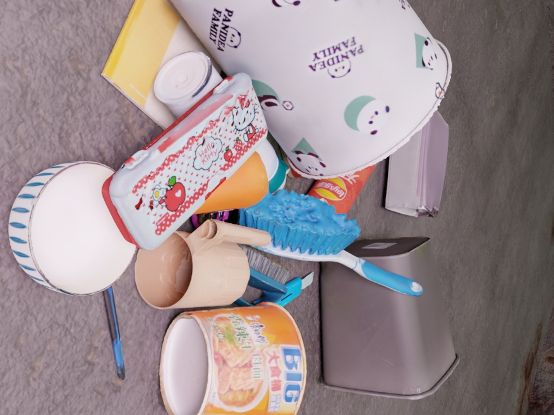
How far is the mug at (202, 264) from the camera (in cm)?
63.4
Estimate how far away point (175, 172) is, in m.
0.522
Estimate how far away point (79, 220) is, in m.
0.480
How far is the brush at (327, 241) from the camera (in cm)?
76.8
